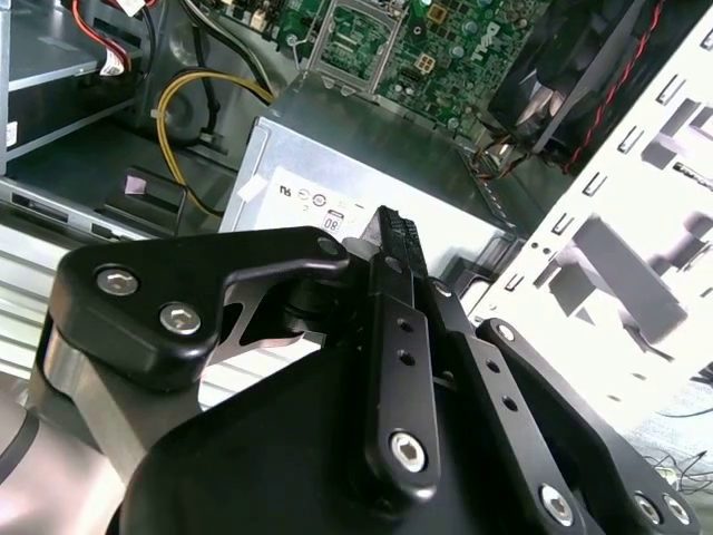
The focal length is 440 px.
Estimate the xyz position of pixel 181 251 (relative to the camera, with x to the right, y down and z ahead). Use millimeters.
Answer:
(-35, -3, 88)

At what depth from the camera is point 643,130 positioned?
0.593 ft

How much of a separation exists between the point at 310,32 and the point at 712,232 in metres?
0.370

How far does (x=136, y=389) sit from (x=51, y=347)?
1.9 centimetres

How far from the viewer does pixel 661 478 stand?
0.278 ft

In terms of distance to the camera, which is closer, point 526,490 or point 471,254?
point 526,490

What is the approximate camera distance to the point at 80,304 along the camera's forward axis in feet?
0.223

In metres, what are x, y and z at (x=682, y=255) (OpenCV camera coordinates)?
(0.298, -0.008, 0.397)

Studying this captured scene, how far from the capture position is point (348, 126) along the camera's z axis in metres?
0.251

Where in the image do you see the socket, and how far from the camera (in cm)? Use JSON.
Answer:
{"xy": [357, 35], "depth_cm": 30.6}

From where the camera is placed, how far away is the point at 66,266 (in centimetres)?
7.2

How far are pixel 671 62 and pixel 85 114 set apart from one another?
12.29 inches

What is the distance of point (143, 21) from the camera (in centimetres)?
31.0

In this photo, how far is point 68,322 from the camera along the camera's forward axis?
70 mm

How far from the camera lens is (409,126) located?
0.327 metres

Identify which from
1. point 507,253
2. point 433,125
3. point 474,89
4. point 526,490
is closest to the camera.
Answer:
point 526,490

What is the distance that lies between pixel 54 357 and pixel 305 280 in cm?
5.3

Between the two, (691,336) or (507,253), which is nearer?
(507,253)
